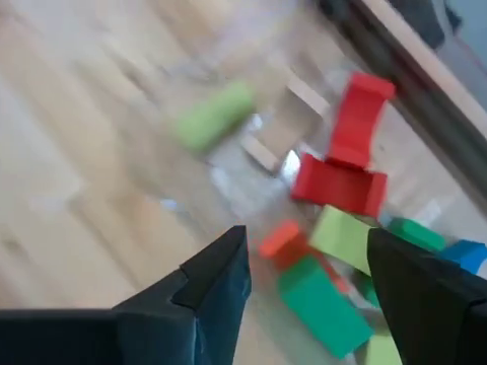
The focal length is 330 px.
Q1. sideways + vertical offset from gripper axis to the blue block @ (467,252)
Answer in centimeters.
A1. Shift 11.0 cm right and 6.0 cm down.

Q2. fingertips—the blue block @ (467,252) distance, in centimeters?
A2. It measures 15.3 cm.

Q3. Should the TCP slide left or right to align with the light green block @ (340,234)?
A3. Right, that's it.

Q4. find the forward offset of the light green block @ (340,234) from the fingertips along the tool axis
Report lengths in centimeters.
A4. Roughly 9.1 cm.

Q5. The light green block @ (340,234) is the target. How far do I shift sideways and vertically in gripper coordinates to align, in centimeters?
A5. You'd move 2.8 cm right and 4.9 cm down.

